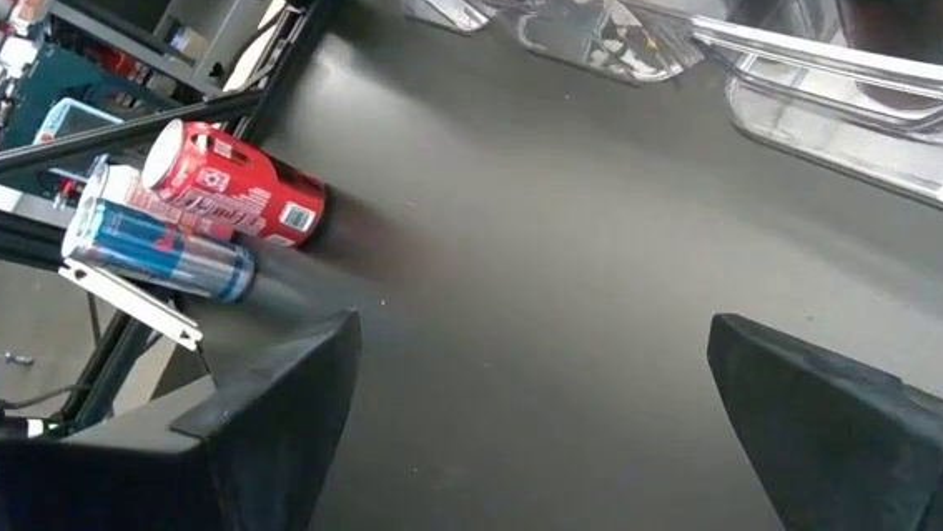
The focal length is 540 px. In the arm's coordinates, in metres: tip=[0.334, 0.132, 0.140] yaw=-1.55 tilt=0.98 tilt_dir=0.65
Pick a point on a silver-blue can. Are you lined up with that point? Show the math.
Silver-blue can: at (162, 248)
Where the gripper would land if lowered vertically: (755, 386)
Gap right in the image ≈ -0.406 m
Gap up in the image ≈ 0.127 m
Image right, in the arm's axes = (cos(yaw), sin(yaw)) = (cos(-1.55), sin(-1.55)) = (0.021, -1.000)
Image up, in the arm's axes = (-sin(yaw), cos(yaw)) = (1.000, 0.021)
Move = gap right · image right + gap up · image up = -0.406 · (0.021, -1.000) + 0.127 · (1.000, 0.021) = (0.118, 0.409) m
Target = tip + move = (0.334, 0.132) + (0.118, 0.409) = (0.452, 0.541) m
Length of the move = √(0.118² + 0.409²) = 0.426 m
Lined up (within 0.02 m)? 0.426 ≥ 0.02, so no
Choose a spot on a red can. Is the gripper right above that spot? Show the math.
Red can: at (236, 183)
Where the gripper would land if lowered vertically: (755, 386)
Gap right in the image ≈ -0.304 m
Gap up in the image ≈ 0.156 m
Image right, in the arm's axes = (cos(yaw), sin(yaw)) = (cos(-1.55), sin(-1.55)) = (0.021, -1.000)
Image up, in the arm's axes = (-sin(yaw), cos(yaw)) = (1.000, 0.021)
Move = gap right · image right + gap up · image up = -0.304 · (0.021, -1.000) + 0.156 · (1.000, 0.021) = (0.150, 0.307) m
Target = tip + move = (0.334, 0.132) + (0.150, 0.307) = (0.484, 0.439) m
Length of the move = √(0.150² + 0.307²) = 0.342 m
Lined up (within 0.02 m)? 0.342 ≥ 0.02, so no
